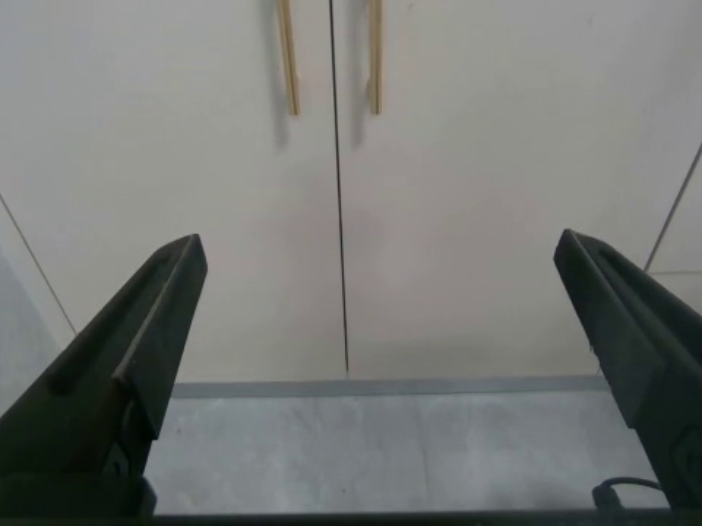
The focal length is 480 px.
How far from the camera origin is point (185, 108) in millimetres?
493

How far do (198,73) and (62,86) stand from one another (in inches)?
5.61

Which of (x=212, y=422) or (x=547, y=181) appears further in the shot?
(x=212, y=422)

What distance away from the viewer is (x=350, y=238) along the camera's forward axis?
59.9 centimetres

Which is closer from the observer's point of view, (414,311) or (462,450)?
(414,311)

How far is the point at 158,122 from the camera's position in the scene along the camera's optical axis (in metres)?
0.501

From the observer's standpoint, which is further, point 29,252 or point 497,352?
point 497,352

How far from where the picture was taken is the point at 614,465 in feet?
2.468

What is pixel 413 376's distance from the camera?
2.524ft

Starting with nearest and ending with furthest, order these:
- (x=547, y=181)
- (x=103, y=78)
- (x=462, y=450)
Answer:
(x=103, y=78) → (x=547, y=181) → (x=462, y=450)

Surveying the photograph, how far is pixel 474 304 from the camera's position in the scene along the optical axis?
66.9 centimetres

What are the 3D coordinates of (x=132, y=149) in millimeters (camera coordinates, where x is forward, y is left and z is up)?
(520, 242, 125)

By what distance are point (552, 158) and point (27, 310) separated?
70.9 centimetres

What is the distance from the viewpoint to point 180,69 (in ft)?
1.538

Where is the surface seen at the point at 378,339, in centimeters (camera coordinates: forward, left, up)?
(71.4, -3.9, -11.7)

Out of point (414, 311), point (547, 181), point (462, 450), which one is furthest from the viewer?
point (462, 450)

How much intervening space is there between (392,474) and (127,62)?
0.677 m

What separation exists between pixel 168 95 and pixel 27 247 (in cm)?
29.7

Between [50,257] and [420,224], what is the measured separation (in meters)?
0.478

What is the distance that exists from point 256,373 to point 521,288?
0.424 metres

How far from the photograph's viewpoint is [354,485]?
74.2 centimetres

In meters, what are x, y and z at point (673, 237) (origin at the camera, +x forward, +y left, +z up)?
(0.599, -0.409, 0.032)

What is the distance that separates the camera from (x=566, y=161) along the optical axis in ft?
1.753
